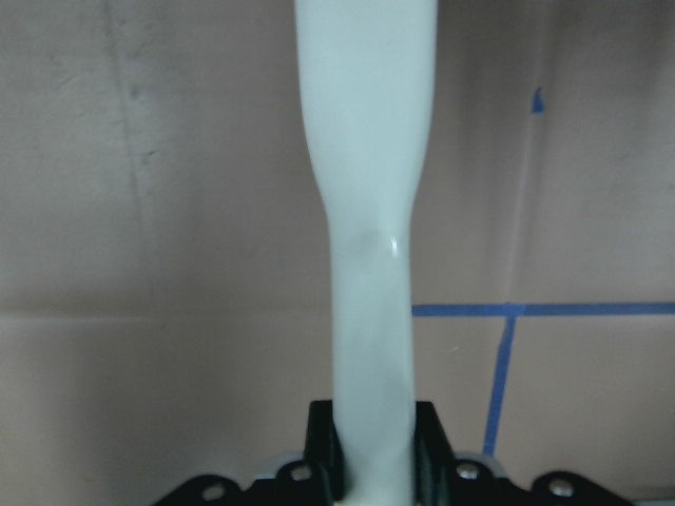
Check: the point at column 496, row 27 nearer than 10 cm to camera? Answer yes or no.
No
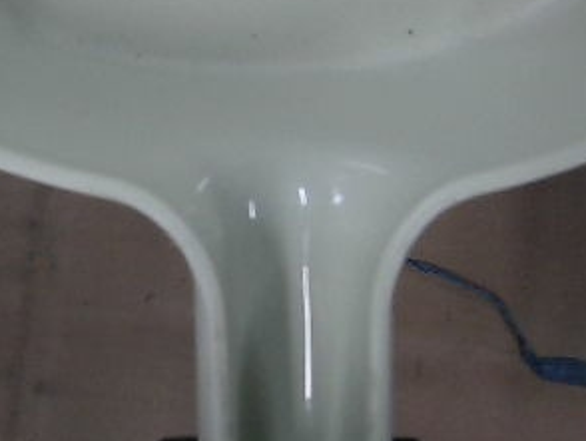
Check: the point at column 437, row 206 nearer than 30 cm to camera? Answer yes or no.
Yes
